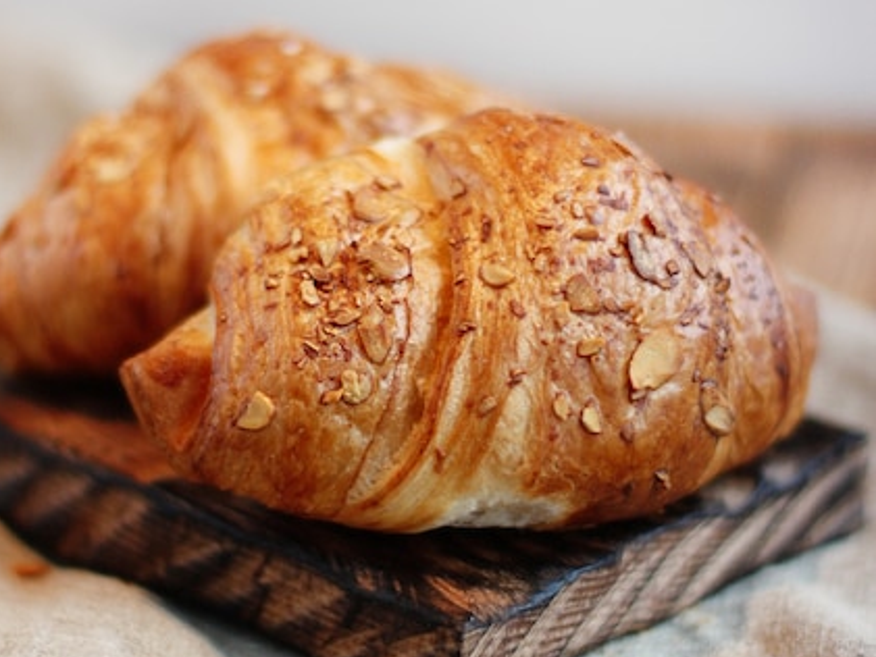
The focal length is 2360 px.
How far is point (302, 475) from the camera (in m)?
0.441
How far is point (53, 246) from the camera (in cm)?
53.4
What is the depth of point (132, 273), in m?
0.523
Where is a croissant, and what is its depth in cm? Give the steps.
Position in the image: (483, 335)
Edge pixels: (121, 373), (808, 310)
Span in pixels = √((808 - 121)² + (373 - 310)²) = 690 px
Real span ≈ 13.0 cm
Depth = focal length × real span / span in pixels = 2360 × 13.0 / 690 = 44.5 cm
